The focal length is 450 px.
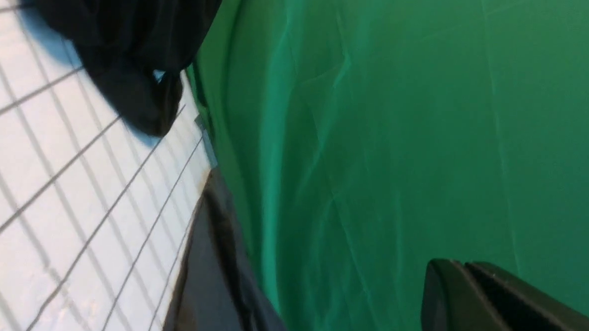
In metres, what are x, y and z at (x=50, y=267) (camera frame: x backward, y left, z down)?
(-0.256, 0.139, 0.058)

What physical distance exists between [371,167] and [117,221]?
423 millimetres

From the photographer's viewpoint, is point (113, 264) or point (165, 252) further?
point (165, 252)

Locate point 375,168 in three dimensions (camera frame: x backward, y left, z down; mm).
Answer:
(-679, -123, 5)

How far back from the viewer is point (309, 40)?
23.73 inches

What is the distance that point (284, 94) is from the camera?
62.4 centimetres

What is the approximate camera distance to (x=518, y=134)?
655 millimetres

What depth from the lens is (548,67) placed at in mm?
617

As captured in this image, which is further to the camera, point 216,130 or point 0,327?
point 216,130

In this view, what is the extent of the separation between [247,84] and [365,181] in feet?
0.761

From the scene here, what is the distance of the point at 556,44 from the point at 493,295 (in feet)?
2.043

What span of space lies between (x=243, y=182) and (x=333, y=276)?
23.3 cm

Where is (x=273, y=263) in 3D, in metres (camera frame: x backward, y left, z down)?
(-0.730, 0.035, 0.159)

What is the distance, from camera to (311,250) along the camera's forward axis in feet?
2.396

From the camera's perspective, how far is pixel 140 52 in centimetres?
35.6

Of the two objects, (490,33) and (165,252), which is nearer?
(165,252)

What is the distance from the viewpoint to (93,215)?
309 millimetres

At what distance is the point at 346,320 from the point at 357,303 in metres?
0.041

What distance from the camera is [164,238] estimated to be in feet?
1.361

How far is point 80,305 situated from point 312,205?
451 mm

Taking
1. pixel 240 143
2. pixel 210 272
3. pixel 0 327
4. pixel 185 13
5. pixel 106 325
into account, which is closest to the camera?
pixel 0 327

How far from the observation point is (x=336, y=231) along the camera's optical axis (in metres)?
0.720

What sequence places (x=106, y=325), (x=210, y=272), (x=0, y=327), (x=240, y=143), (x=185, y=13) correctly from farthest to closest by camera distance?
(x=240, y=143), (x=210, y=272), (x=185, y=13), (x=106, y=325), (x=0, y=327)
